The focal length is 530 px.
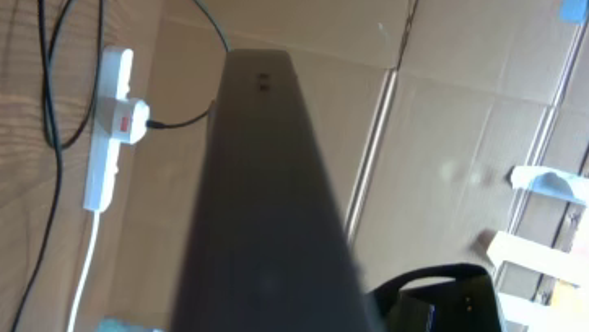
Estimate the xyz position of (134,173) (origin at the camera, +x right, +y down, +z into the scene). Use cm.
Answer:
(-31.1, 1.4, 99.7)

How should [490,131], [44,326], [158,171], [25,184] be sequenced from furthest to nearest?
[490,131] → [158,171] → [44,326] → [25,184]

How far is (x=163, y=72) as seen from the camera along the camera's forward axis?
99.0 cm

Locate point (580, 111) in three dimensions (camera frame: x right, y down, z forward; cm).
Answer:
(52.2, -9.6, 108.4)

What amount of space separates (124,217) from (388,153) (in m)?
0.523

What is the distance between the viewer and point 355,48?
1.021m

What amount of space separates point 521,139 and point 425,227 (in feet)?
0.781

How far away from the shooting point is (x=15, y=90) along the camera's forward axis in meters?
0.367

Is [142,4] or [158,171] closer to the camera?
[142,4]

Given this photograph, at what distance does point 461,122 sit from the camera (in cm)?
105.9

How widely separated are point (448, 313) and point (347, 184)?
31.82 inches

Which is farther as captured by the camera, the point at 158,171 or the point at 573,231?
the point at 573,231

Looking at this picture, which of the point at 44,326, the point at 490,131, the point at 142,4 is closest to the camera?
the point at 44,326

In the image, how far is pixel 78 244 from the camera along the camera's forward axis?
2.151ft

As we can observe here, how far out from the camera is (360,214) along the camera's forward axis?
105.8 centimetres

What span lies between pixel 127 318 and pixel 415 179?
637mm

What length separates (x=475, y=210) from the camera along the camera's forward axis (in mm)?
1085

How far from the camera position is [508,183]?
3.559 feet

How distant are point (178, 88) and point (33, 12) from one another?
622 mm

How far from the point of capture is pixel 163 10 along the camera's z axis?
976 mm

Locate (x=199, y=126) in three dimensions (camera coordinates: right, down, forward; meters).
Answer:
(-0.184, -0.075, 1.007)

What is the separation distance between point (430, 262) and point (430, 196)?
0.135 m

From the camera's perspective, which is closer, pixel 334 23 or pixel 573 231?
pixel 334 23
